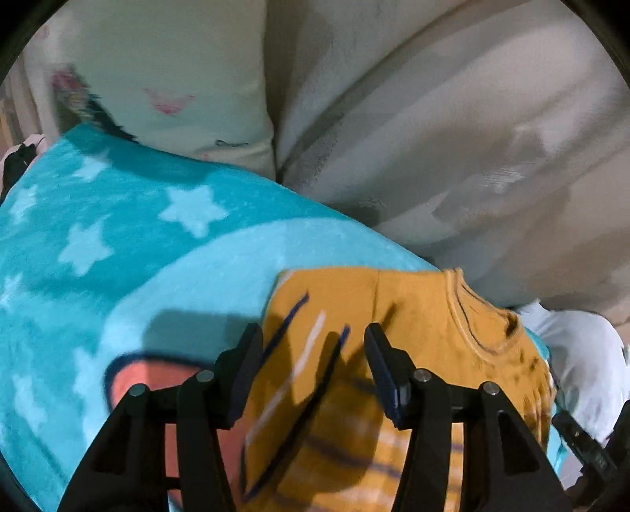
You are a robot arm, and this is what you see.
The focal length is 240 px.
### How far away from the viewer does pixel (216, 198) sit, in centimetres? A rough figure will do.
Roughly 20 centimetres from the viewpoint.

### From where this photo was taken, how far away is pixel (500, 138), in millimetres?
132 millimetres or so.

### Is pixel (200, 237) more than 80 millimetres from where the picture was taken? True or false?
True.

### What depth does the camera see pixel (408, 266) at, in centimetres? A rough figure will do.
The camera is 23 centimetres from pixel (408, 266).

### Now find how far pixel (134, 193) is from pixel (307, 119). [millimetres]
Looks like 178 millimetres.

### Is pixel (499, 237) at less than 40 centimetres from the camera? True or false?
True.

